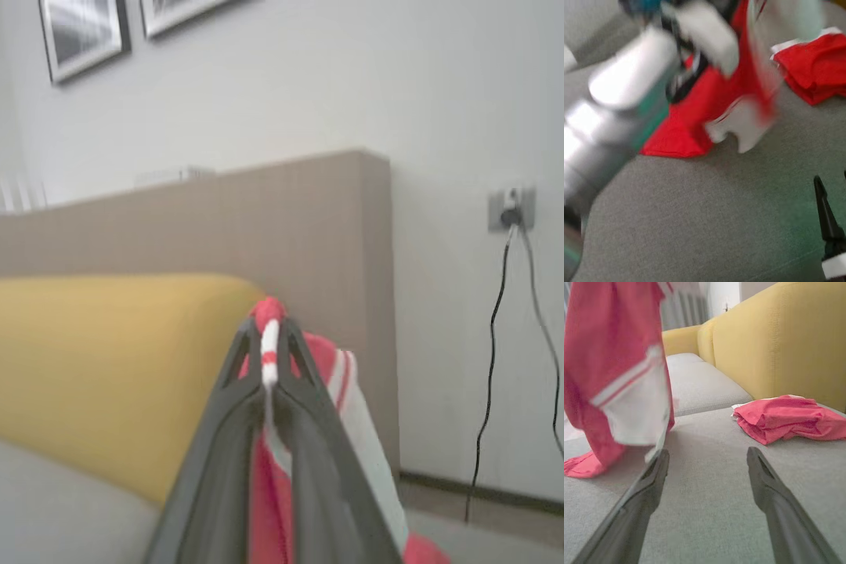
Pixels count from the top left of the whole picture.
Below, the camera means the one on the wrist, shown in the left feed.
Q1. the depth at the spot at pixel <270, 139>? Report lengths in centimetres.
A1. 110.6cm

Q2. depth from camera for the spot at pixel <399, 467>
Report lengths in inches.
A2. 42.2in

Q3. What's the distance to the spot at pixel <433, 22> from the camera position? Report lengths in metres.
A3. 0.872m

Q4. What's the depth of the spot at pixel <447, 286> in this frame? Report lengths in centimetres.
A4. 94.4cm

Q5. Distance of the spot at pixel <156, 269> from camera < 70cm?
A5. No

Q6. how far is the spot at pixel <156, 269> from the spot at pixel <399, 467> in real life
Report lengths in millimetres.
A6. 878mm

